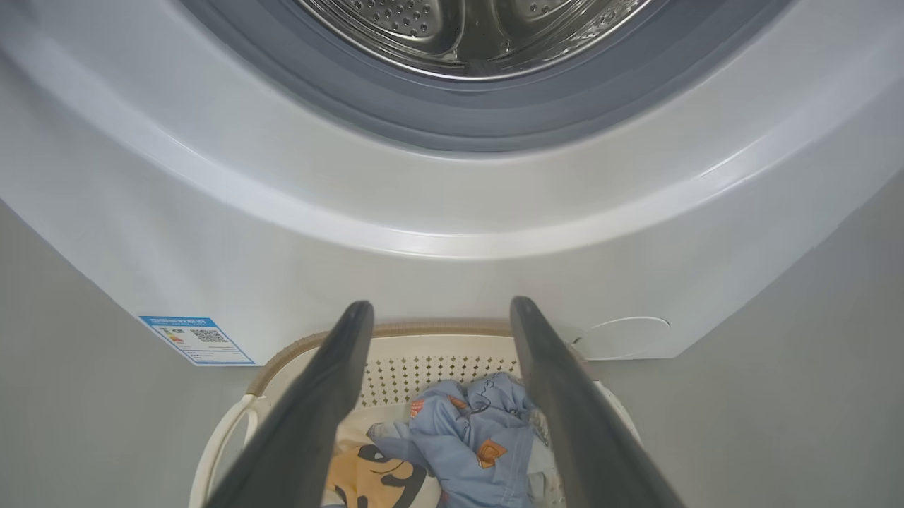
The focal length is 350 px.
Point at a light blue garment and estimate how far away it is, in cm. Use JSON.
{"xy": [447, 432], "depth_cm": 31.5}
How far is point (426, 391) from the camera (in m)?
0.354
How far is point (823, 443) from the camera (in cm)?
36.0
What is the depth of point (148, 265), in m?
0.246
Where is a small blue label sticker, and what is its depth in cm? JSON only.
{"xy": [195, 337], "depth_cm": 33.3}
